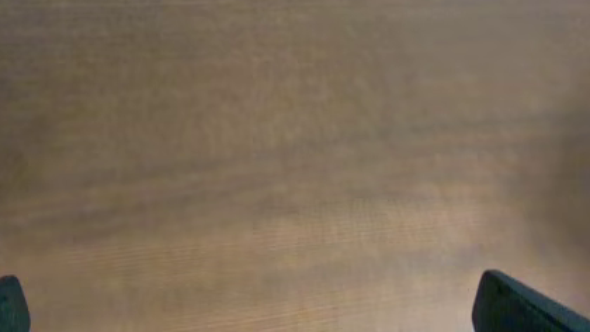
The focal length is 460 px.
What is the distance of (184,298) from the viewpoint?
10.61 inches

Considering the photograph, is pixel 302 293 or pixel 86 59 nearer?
pixel 302 293

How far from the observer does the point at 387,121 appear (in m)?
0.332

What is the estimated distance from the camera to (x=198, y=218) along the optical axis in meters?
0.286

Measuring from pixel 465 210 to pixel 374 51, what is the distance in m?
0.132

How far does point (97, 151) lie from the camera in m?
0.288

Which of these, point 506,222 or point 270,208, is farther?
point 506,222

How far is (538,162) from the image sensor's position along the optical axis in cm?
34.2

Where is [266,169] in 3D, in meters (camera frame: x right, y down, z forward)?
(-0.020, 0.002, 0.305)

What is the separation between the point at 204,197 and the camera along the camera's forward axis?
29.1 centimetres

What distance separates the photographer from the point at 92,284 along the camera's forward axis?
0.262 metres

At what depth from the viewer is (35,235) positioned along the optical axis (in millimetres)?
265

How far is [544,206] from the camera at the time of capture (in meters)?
0.331

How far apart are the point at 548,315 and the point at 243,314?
0.216 metres

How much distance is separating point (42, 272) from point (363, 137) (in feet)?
0.729

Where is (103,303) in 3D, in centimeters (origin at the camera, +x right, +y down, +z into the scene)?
(-11.2, 8.0, 26.0)

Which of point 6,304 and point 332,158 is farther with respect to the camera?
point 332,158

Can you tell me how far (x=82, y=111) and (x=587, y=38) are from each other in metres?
0.402

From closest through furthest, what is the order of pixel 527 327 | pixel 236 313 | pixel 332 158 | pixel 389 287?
pixel 527 327
pixel 236 313
pixel 389 287
pixel 332 158

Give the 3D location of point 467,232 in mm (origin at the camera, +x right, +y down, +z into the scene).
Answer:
(113, 43, 315)

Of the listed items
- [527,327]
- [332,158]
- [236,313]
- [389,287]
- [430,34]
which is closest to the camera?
[527,327]

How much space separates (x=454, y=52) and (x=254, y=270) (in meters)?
0.228

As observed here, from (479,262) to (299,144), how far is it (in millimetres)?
139
